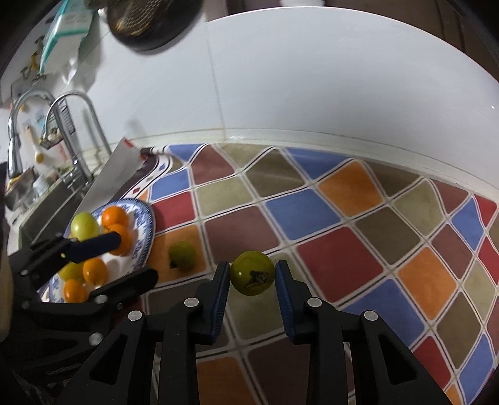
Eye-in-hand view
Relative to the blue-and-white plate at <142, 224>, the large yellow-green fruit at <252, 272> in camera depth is closer.
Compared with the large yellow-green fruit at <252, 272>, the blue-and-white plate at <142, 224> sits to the left in the photo.
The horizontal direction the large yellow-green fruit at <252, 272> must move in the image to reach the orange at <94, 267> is left.
